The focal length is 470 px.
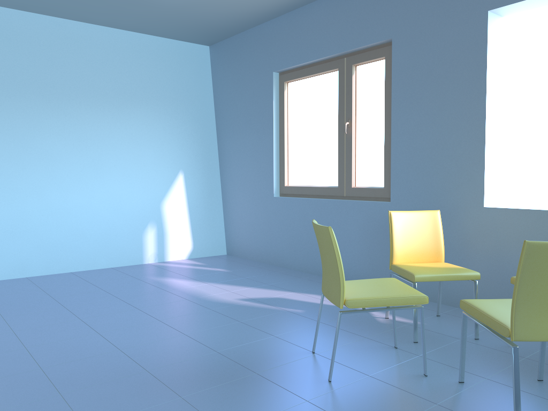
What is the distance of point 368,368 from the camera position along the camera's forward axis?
2.28 metres

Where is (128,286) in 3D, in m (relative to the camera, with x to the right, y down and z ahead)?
(-1.23, 0.69, 4.01)

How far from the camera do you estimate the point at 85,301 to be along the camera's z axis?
3.55 m

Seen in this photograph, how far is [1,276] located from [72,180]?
1.07 m

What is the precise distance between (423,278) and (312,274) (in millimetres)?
1921

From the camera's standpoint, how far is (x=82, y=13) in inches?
180

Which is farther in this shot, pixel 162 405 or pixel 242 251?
pixel 242 251

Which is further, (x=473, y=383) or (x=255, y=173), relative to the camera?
(x=255, y=173)

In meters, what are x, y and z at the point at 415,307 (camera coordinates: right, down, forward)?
(0.64, 0.46, 2.15)

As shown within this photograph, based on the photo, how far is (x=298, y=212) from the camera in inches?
181

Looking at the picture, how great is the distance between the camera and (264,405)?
192 centimetres

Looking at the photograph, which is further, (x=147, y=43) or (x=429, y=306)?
(x=147, y=43)

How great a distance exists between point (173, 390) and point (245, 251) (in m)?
3.28

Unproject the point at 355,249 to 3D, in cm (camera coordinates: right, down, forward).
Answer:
(69, 37, 403)

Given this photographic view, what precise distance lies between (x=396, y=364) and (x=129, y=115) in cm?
387

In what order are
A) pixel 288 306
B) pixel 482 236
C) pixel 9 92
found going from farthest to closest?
1. pixel 9 92
2. pixel 288 306
3. pixel 482 236

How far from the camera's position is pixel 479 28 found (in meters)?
3.10

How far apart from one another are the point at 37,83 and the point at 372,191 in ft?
10.8

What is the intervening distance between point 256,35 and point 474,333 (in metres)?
3.67

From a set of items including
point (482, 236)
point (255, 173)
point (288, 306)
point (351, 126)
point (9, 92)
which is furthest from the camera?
point (255, 173)

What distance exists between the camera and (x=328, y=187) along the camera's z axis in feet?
14.2

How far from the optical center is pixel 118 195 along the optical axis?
490cm

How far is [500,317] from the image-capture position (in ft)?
5.99
